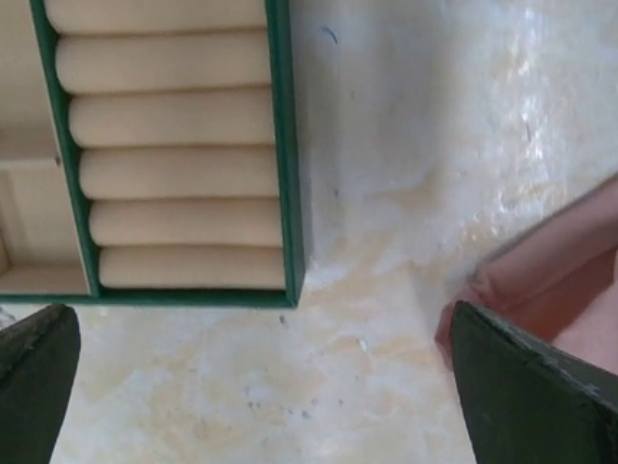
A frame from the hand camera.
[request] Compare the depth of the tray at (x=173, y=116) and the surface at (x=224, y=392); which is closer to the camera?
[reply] The tray at (x=173, y=116).
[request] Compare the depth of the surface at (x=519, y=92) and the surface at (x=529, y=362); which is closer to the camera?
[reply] The surface at (x=529, y=362).
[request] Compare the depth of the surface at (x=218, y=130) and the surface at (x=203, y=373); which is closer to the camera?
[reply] The surface at (x=218, y=130).
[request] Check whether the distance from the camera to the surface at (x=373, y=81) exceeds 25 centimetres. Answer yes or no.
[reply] No.
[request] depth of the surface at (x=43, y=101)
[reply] Around 20.0 centimetres.
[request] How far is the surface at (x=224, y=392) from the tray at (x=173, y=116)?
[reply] Around 11.5 centimetres.
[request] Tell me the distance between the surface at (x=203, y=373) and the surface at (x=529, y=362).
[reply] Around 15.7 centimetres.
